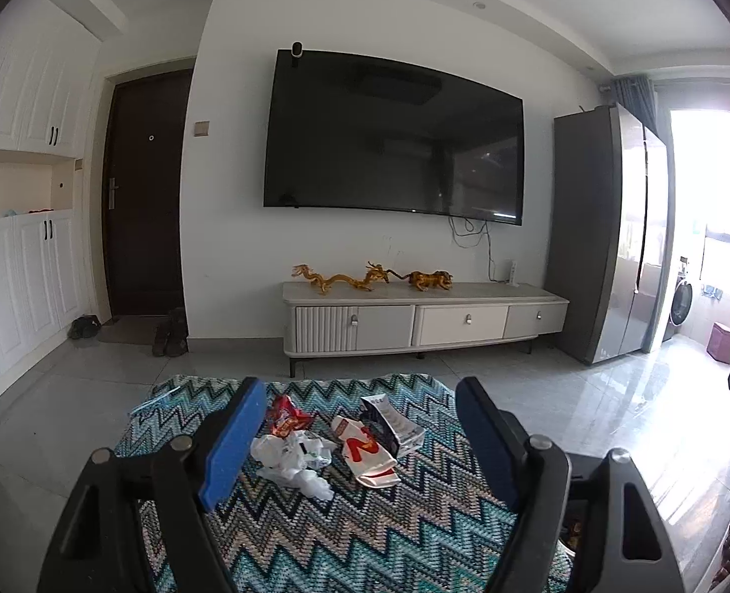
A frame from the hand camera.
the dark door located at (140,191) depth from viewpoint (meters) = 1.8
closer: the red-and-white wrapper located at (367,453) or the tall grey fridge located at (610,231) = red-and-white wrapper
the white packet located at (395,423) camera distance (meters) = 0.4
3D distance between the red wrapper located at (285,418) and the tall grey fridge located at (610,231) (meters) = 2.0
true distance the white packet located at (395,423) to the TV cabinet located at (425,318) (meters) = 1.2
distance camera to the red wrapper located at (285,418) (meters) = 0.5
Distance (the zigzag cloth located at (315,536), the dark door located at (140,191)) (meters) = 2.5
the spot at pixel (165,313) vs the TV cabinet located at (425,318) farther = spot at pixel (165,313)
